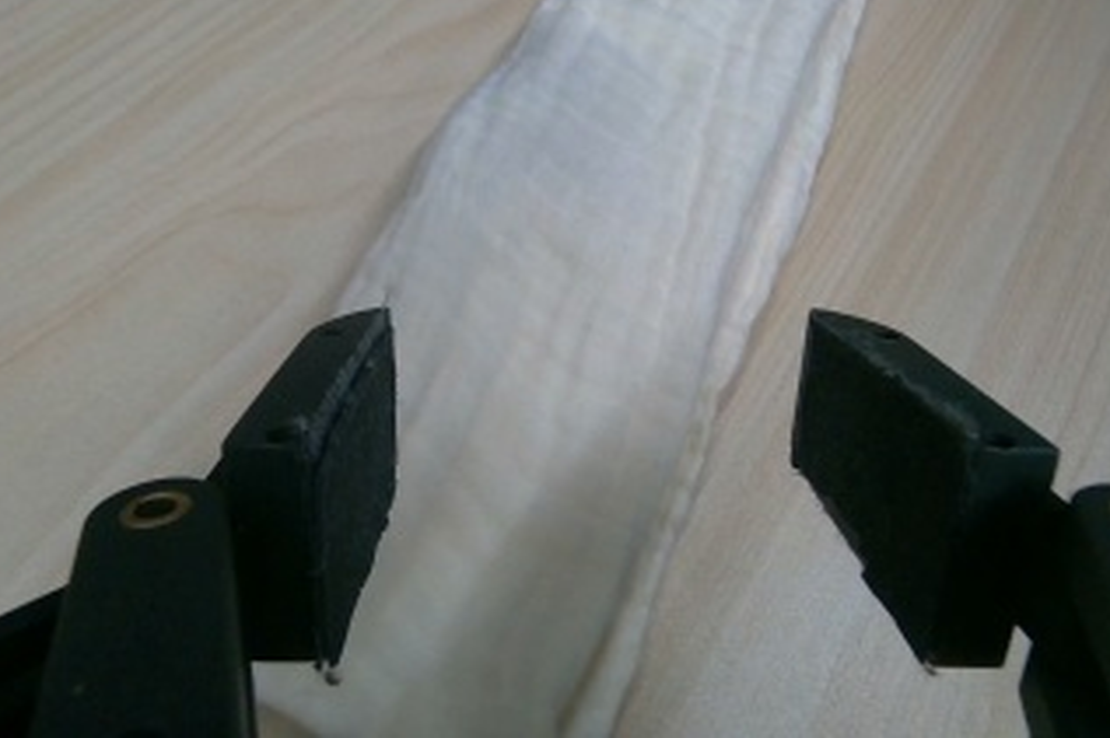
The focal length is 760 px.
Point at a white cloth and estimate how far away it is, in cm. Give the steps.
Pixel: (572, 264)
Opposite edges: (387, 233), (735, 362)
Span in the image = √((735 − 387)² + (362 − 233)²) = 371 px
True span ≈ 7.8 cm
Depth = focal length × true span ÷ span in the image = 760 × 7.8 ÷ 371 = 16.0 cm
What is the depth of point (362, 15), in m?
0.19
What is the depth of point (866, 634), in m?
0.14
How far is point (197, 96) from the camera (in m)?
0.17
